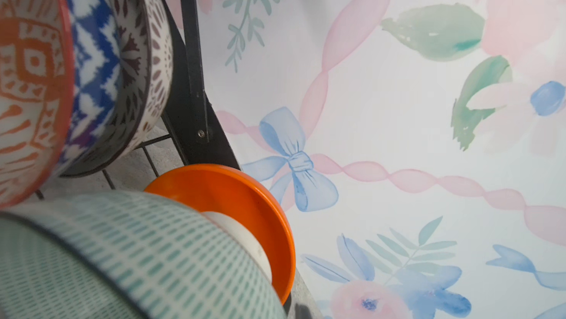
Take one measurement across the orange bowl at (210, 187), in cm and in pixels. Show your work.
True span ≈ 8.9 cm
Opposite edges: (179, 168), (295, 263)
Span in pixels = √((295 − 179)² + (263 − 168)²) = 150 px
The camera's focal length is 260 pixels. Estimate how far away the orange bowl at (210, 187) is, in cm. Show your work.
Depth = focal length × true span / span in pixels = 260 × 8.9 / 150 = 15.4 cm
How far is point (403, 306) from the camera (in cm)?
39.9
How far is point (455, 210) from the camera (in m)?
0.316
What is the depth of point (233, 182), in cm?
15.4
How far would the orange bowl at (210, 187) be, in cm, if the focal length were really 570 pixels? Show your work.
Depth = focal length × true span / span in pixels = 570 × 8.9 / 150 = 33.8 cm
